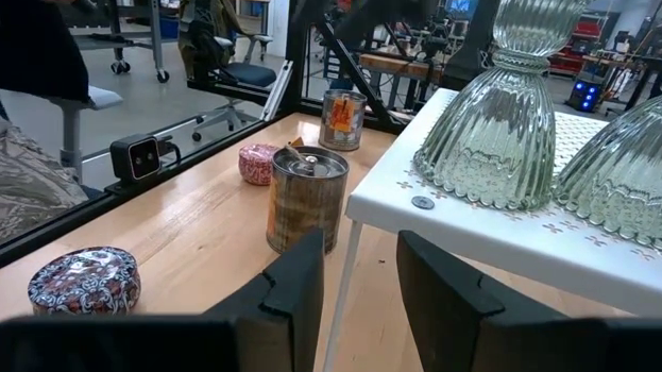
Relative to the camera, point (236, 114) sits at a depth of 309 centimetres.
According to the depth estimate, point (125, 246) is 33 centimetres from the camera.
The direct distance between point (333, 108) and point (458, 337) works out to 53 centimetres.
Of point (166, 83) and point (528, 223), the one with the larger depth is point (166, 83).
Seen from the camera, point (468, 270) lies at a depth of 8 centimetres.
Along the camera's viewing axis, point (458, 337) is 7 centimetres out.
